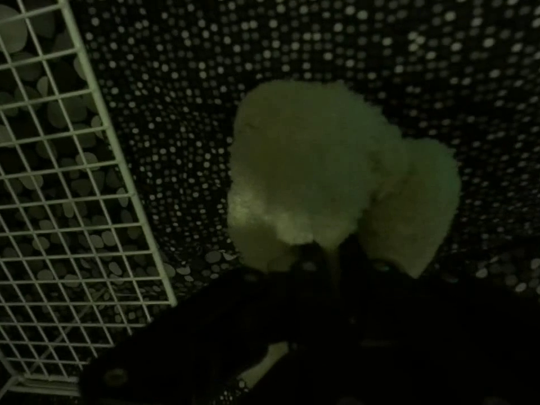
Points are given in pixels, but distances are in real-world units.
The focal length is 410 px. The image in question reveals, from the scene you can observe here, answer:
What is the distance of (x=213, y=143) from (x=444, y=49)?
15.0 centimetres

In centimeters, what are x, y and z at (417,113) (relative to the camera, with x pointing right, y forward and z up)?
(8.7, 25.3, 5.3)

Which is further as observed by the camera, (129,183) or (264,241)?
(129,183)

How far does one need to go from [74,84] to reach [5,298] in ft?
0.85

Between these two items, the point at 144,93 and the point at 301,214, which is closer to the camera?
the point at 301,214

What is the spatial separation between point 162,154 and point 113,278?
0.13 meters

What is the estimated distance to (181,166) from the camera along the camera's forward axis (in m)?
0.30

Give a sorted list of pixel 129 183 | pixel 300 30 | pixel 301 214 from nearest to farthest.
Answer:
pixel 301 214 < pixel 300 30 < pixel 129 183

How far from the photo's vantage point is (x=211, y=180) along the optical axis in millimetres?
300

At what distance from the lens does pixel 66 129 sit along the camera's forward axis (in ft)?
0.98

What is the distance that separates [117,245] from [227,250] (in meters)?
0.09

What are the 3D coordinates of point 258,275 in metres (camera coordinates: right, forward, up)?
(-0.003, 0.120, -0.021)

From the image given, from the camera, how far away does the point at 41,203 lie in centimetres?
33.5

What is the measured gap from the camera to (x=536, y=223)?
0.926ft

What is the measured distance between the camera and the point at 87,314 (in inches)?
15.76

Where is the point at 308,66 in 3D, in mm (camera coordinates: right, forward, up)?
(23, 247, 81)

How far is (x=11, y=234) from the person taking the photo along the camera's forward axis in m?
0.36

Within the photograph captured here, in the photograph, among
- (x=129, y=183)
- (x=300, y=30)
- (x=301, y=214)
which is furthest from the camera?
(x=129, y=183)

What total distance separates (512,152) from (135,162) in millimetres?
249

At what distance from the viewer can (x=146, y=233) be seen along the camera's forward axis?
1.048ft

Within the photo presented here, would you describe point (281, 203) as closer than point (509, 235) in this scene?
Yes

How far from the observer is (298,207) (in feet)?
0.47
